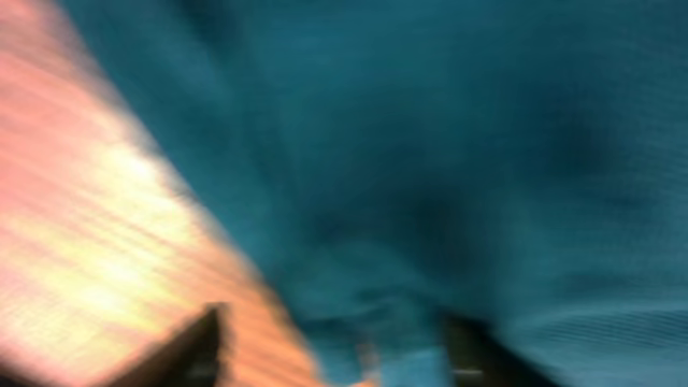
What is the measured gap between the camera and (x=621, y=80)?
0.185 ft

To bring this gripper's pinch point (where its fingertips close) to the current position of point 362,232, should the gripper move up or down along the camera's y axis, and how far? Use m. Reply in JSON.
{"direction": "up", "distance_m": 0.025}

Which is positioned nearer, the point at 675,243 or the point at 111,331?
the point at 675,243

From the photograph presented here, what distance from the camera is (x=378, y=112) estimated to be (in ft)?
0.223

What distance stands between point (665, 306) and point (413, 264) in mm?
54

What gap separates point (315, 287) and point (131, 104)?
0.065m

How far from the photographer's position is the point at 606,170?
2.51 inches

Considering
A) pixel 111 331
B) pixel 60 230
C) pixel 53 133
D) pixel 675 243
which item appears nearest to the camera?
pixel 675 243

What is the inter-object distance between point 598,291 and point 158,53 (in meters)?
0.109

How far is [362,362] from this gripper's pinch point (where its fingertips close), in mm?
26

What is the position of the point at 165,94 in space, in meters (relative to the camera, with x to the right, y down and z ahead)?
(-0.039, -0.022, 0.077)

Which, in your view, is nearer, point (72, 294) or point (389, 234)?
point (389, 234)

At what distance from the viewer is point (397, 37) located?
6.0 centimetres

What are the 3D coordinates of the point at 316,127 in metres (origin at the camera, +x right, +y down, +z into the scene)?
(-0.005, -0.014, 0.073)

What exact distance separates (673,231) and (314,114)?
7.4 cm

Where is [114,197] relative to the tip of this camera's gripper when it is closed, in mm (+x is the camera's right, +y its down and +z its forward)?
(-64, -33, 4)

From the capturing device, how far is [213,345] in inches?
3.01

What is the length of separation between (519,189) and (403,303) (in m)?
0.043

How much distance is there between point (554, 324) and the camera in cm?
8.4

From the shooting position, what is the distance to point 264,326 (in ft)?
0.369

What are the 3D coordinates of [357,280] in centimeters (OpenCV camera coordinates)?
(0.4, 2.3, 9.2)

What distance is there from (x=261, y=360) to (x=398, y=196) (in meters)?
0.085

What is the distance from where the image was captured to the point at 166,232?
10.1 centimetres

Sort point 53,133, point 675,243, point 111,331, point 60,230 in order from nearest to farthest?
point 675,243 → point 53,133 → point 60,230 → point 111,331

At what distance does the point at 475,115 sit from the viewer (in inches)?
2.54

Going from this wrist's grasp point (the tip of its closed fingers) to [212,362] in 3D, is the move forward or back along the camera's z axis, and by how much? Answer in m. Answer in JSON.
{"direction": "back", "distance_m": 0.018}

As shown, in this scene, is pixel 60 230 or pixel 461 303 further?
pixel 60 230
